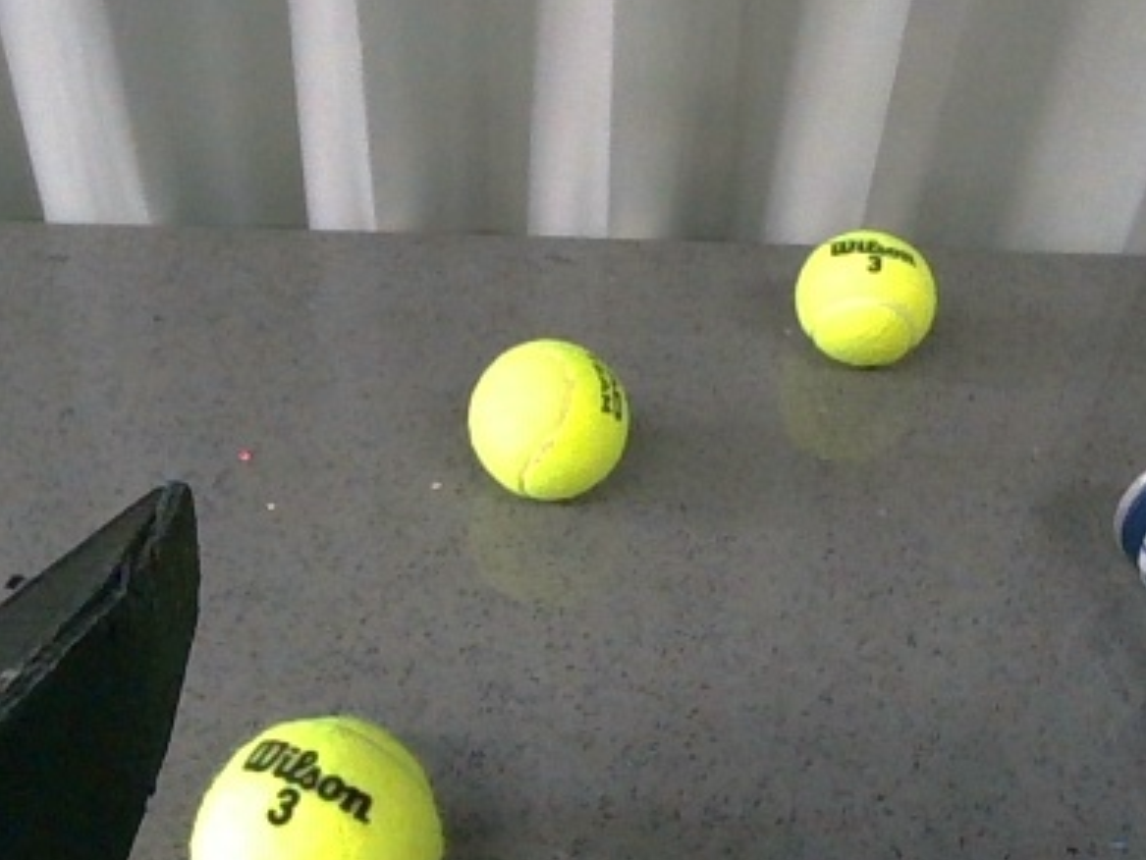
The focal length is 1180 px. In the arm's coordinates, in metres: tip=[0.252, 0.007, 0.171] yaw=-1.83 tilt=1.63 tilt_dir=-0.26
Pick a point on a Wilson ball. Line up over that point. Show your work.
Wilson ball: at (319, 846)
Where the gripper would land: below the picture
Gap right in the picture ≈ -0.066 m
Gap up in the picture ≈ 0.127 m
Picture right, in the arm's axes = (cos(yaw), sin(yaw)) = (cos(-1.83), sin(-1.83)) = (-0.256, -0.967)
Picture up, in the arm's axes = (-sin(yaw), cos(yaw)) = (0.967, -0.256)
Move = gap right × picture right + gap up × picture up = -0.066 × (-0.256, -0.967) + 0.127 × (0.967, -0.256) = (0.140, 0.031) m
Target = tip + move = (0.252, 0.007) + (0.140, 0.031) = (0.392, 0.038) m
Distance to move = √(0.140² + 0.031²) = 0.143 m
Lined up before moving (within 0.02 m)? 0.143 ≥ 0.02, so no
